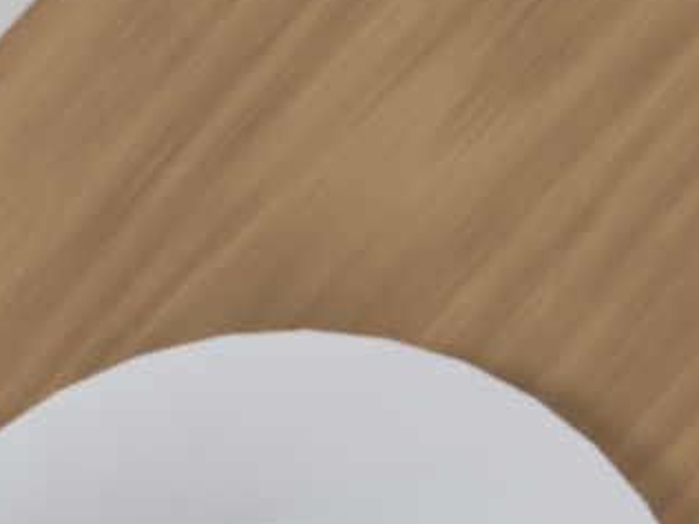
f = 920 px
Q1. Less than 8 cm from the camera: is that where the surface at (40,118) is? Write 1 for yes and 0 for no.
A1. 0

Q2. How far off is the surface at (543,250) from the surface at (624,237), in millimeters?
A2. It's about 16 mm.

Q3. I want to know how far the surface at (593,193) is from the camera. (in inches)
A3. I'd say 7.0 in.

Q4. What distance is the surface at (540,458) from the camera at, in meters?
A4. Looks like 0.162 m.

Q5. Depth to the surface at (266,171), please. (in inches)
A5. I'd say 6.3 in.

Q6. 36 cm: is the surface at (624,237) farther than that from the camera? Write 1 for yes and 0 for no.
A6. 0

